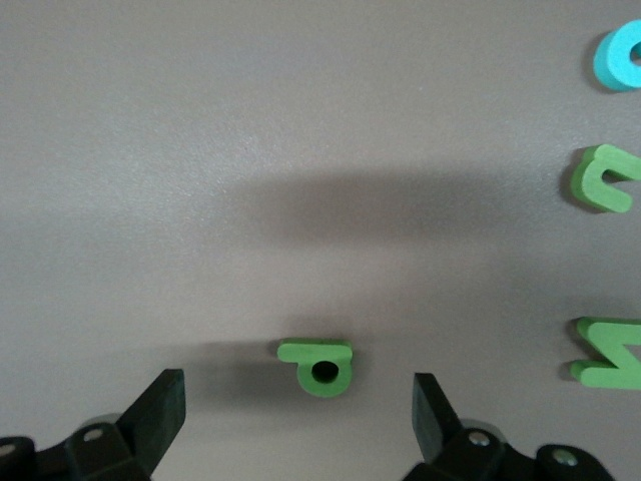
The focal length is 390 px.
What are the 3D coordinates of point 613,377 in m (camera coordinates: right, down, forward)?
(0.127, 0.058, 0.169)

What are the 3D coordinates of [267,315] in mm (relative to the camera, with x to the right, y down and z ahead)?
(-25, 31, 172)

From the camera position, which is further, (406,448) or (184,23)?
(406,448)

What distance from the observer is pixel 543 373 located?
176 millimetres

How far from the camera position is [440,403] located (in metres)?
0.124

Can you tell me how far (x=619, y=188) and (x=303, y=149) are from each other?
0.450 feet

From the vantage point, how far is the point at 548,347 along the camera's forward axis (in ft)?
0.573

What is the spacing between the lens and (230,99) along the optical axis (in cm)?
16.1

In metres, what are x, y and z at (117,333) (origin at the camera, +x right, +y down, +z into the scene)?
(-0.092, 0.040, 0.173)

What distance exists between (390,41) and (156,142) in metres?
0.106

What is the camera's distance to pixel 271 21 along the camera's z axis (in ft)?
0.517

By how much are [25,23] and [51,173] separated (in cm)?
6.0

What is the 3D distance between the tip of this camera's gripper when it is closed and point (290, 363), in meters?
0.015

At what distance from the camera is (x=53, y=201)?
6.53 inches

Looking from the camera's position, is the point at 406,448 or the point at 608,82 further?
the point at 406,448

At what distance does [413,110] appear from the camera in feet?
0.531

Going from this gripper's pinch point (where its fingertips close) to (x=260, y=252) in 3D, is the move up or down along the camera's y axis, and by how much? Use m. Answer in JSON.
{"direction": "up", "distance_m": 0.059}

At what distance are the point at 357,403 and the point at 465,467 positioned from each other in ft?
0.291

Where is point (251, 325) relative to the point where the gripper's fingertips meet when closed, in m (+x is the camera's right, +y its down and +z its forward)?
(-0.022, -0.026, 0.009)

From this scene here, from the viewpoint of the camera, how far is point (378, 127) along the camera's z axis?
163 millimetres

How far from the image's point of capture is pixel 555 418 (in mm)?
179

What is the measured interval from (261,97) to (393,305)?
0.345 feet

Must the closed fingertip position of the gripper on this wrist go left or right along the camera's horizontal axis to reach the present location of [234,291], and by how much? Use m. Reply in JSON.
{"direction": "left", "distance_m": 0.029}

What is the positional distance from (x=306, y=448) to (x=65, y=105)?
18.4 centimetres
